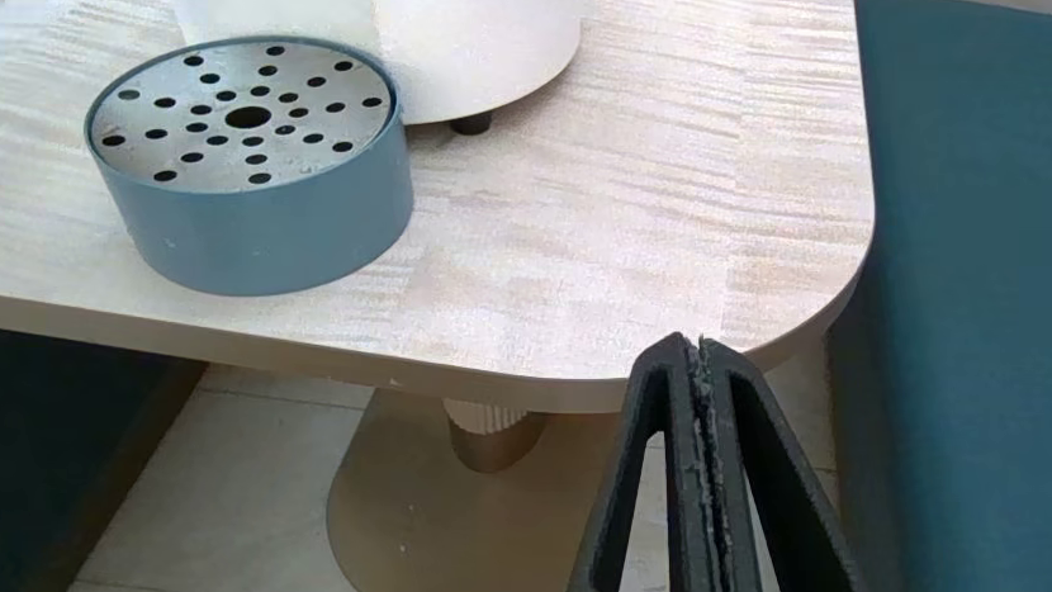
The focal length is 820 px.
Give me the width of the blue perforated drip tray, please. In cm, please. Tell me briefly.
Answer: In reality, the blue perforated drip tray is 11.1 centimetres wide.
Depth of the blue perforated drip tray from the viewer? In cm, please. Tell me briefly.
Answer: The camera sees the blue perforated drip tray at a depth of 32.1 centimetres.
